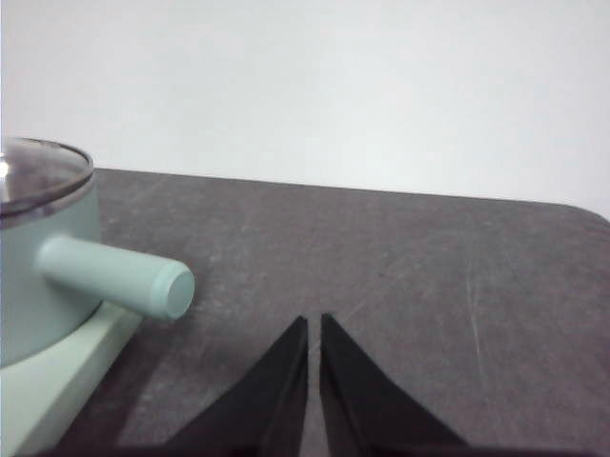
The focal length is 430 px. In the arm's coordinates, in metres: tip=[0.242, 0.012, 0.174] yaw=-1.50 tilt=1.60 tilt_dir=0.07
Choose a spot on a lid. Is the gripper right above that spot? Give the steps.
Lid: pixel (41, 170)
Going straight down, the gripper lands: below the picture
Offset right in the picture ≈ -0.186 m
Offset up in the picture ≈ 0.187 m
Picture right, in the arm's axes = (cos(yaw), sin(yaw)) = (cos(-1.50), sin(-1.50)) = (0.071, -0.997)
Picture up, in the arm's axes = (-sin(yaw), cos(yaw)) = (0.997, 0.071)
Move = offset right × picture right + offset up × picture up = -0.186 × (0.071, -0.997) + 0.187 × (0.997, 0.071) = (0.173, 0.199) m
Goal = tip + move = (0.242, 0.012) + (0.173, 0.199) = (0.415, 0.211) m
Length of the move = √(0.173² + 0.199²) = 0.264 m
Lined up (within 0.02 m)? 0.264 ≥ 0.02, so no
